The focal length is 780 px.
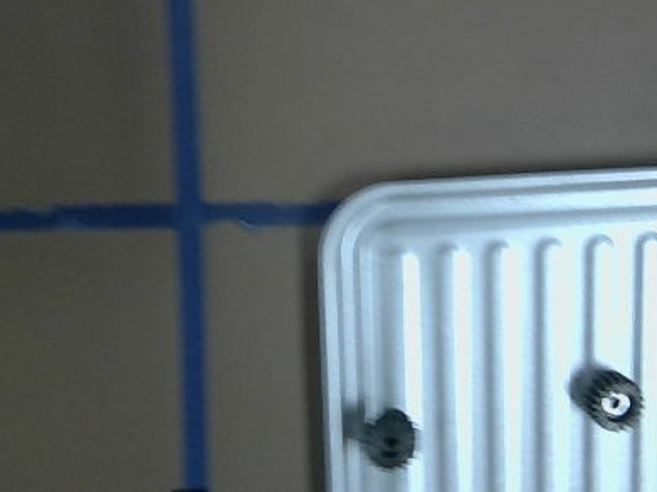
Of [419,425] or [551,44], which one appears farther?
[419,425]

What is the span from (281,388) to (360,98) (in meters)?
0.12

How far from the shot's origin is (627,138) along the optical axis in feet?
0.99

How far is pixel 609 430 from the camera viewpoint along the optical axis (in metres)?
0.32

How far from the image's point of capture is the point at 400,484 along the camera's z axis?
32.3 cm

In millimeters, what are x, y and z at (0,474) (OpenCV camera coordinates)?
(-132, 92, 329)

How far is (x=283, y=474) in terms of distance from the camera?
327 mm

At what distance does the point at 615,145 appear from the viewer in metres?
0.30

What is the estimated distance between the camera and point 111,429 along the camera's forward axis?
1.067 feet

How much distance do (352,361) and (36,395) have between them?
12.6 centimetres

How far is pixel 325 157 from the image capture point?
304mm

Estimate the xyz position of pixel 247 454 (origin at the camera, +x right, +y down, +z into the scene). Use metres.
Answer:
(-0.033, 0.085, 0.326)

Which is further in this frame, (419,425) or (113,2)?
(419,425)

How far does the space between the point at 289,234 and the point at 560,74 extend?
12.3cm

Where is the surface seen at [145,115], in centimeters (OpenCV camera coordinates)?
(-7.0, -5.0, 30.3)

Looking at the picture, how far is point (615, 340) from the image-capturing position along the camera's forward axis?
0.31m

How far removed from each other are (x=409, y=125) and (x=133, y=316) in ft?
0.43

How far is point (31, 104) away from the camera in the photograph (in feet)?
0.99

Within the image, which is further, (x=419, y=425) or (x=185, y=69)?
(x=419, y=425)

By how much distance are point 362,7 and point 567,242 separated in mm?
122

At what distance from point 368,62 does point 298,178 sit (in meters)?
0.05
